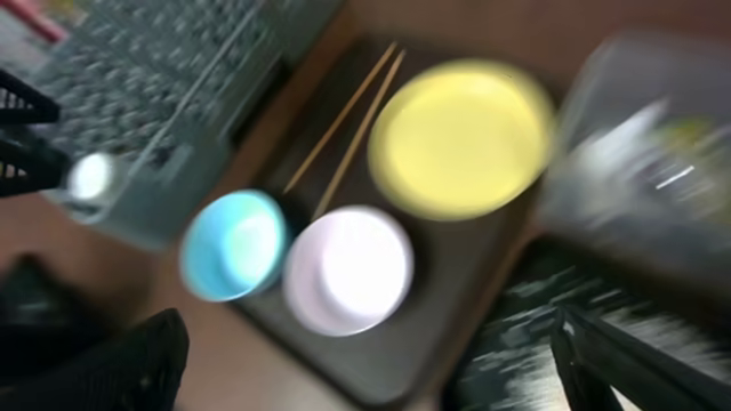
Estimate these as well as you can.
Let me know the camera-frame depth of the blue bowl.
I'd estimate 448 millimetres.

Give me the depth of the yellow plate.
The camera is 421 millimetres from the yellow plate.

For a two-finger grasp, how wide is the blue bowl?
I'd put it at 124 millimetres.

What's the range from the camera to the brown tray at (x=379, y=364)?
I'd estimate 355 millimetres.

